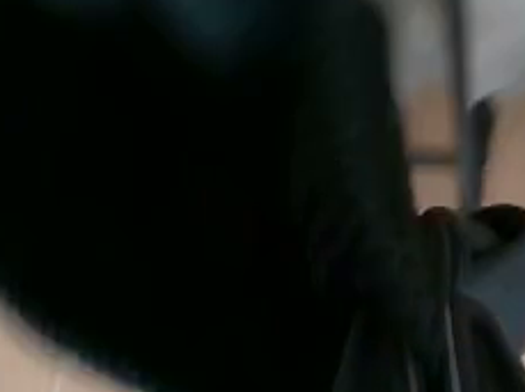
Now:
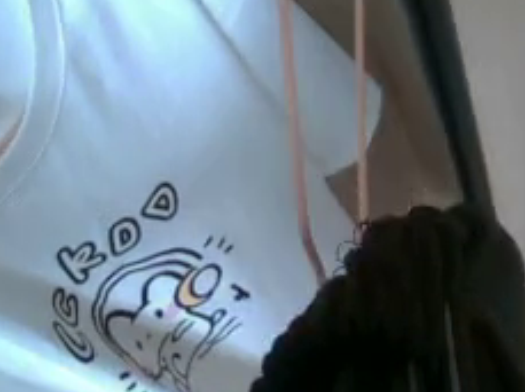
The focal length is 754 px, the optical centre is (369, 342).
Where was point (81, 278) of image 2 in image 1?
out of view
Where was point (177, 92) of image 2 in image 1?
out of view
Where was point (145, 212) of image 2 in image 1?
out of view
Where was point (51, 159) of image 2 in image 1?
out of view
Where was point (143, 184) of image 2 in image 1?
out of view
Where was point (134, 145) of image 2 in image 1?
out of view
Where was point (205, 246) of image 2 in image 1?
out of view
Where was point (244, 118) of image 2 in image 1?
out of view
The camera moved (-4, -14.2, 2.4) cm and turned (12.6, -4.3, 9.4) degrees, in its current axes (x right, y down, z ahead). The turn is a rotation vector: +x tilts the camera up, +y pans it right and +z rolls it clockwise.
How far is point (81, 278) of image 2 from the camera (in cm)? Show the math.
Same point in image 1: out of view, so can't triangulate
Depth by eye ≈ 57.2 cm
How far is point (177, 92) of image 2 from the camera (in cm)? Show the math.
Same point in image 1: out of view, so can't triangulate
Depth by eye ≈ 52.6 cm
